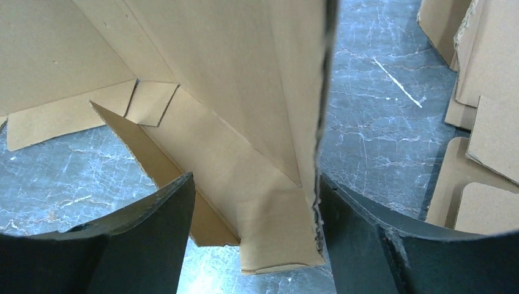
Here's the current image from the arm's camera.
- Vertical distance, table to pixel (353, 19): 0.0 centimetres
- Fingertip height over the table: 7.6 centimetres
